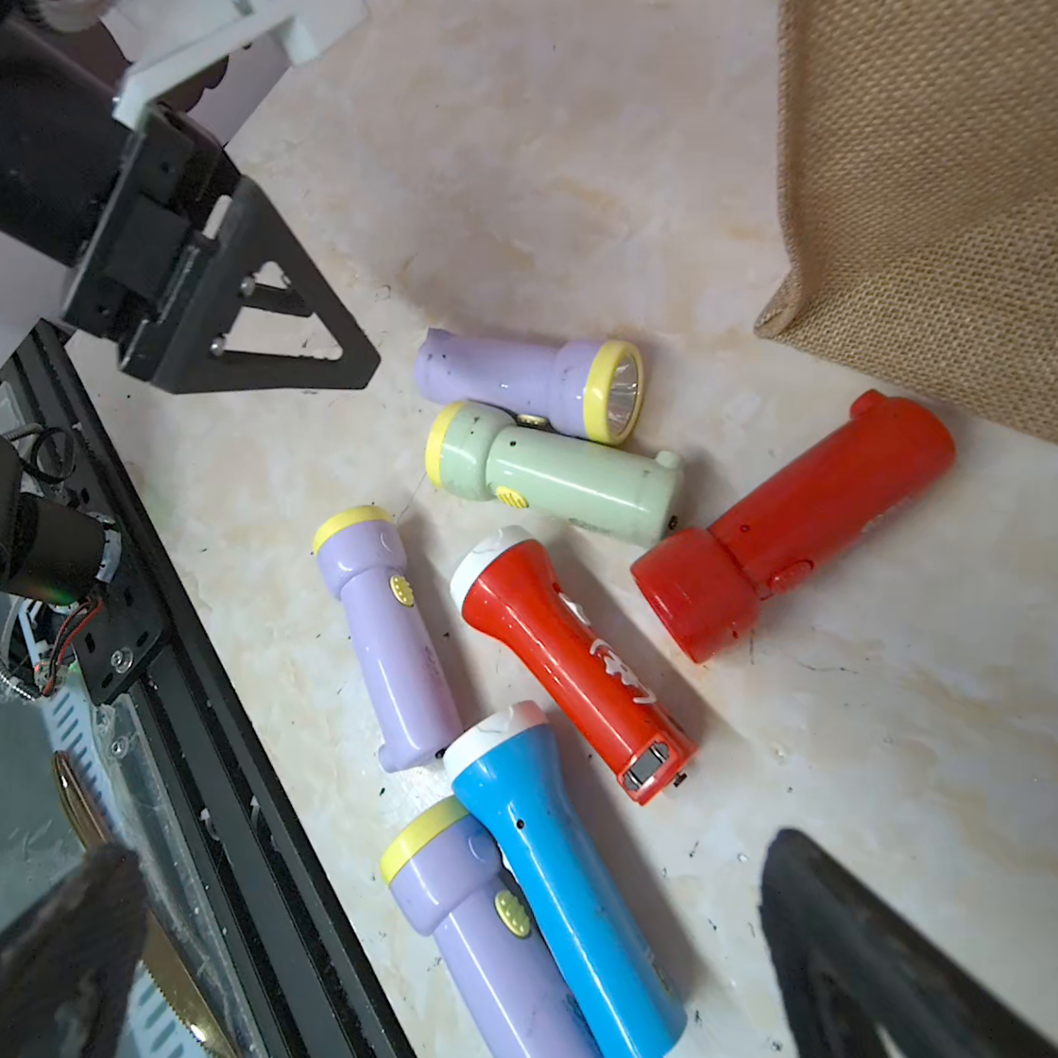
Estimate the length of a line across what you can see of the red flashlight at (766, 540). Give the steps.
Physical size ~ 12.2 cm
Edges: (660, 619), (935, 417)
Size in the image = sqrt((935 - 660)**2 + (619 - 417)**2) = 341 px
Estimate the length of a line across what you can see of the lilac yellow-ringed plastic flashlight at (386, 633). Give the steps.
Physical size ~ 12.1 cm
Edges: (348, 510), (426, 761)
Size in the image = sqrt((426 - 348)**2 + (761 - 510)**2) = 263 px
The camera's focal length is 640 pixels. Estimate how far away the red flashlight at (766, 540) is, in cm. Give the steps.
Distance from the camera = focal length * physical size / size in the image = 640 * 12.2 / 341 = 22.9 cm
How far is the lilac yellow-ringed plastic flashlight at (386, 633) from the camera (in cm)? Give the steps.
Distance from the camera = focal length * physical size / size in the image = 640 * 12.1 / 263 = 29.4 cm
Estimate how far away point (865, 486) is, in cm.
23.8
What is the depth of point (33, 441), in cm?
50.5
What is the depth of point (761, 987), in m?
0.230
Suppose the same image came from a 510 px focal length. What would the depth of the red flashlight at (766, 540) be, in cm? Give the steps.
Distance from the camera = focal length * physical size / size in the image = 510 * 12.2 / 341 = 18.2 cm
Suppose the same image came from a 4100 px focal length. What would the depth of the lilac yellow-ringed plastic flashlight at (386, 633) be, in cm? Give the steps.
Distance from the camera = focal length * physical size / size in the image = 4100 * 12.1 / 263 = 188.6 cm
